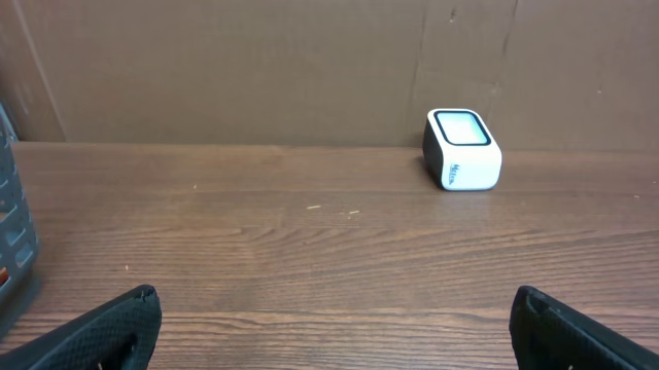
How far must I push the gripper forward so the fingertips line up with the grey basket near <19, 241>?
Answer: 14.5 centimetres
In this picture, the grey basket near <19, 241> is left of the gripper or right?
Answer: left
